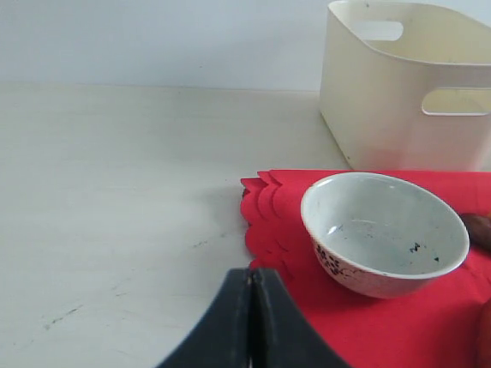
gripper advance to level with the bowl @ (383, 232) (centimeters)	23
the bowl left or right of hand	right
